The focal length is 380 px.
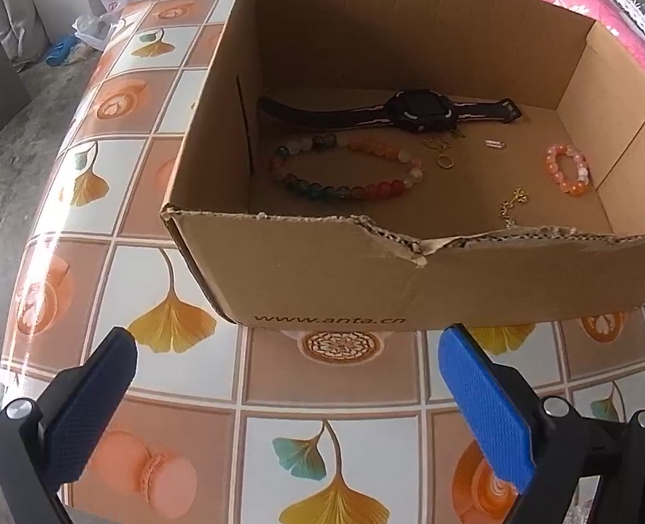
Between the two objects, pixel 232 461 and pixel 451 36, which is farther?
pixel 451 36

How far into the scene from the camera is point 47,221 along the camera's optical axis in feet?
0.766

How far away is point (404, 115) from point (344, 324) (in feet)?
0.560

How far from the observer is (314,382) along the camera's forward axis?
0.644ft

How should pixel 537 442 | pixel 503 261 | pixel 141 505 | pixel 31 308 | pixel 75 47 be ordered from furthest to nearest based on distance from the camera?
pixel 75 47 > pixel 31 308 > pixel 141 505 > pixel 503 261 > pixel 537 442

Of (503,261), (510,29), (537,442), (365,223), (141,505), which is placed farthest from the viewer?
(510,29)

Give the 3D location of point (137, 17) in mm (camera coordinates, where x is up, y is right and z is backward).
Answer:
(331, -248, -394)

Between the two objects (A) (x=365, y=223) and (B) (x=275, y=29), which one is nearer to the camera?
(A) (x=365, y=223)

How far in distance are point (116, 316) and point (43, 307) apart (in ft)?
0.198

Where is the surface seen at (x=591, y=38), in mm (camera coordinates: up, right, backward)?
(180, 238, -222)

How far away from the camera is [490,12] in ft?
0.719

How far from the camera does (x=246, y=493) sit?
0.545 feet

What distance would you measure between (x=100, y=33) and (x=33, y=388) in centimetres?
142.3

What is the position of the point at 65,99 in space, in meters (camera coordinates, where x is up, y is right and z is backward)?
(0.533, -0.858, -0.977)

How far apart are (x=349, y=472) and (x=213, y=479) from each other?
2.73 inches

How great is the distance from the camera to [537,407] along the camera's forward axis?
72mm

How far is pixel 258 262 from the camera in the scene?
132 mm

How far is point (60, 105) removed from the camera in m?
0.964

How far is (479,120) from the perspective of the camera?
0.960 ft

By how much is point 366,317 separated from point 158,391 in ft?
0.393

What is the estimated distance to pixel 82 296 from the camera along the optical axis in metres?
0.209

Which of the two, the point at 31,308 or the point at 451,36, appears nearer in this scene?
the point at 31,308

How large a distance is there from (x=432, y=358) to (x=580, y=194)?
0.198 meters
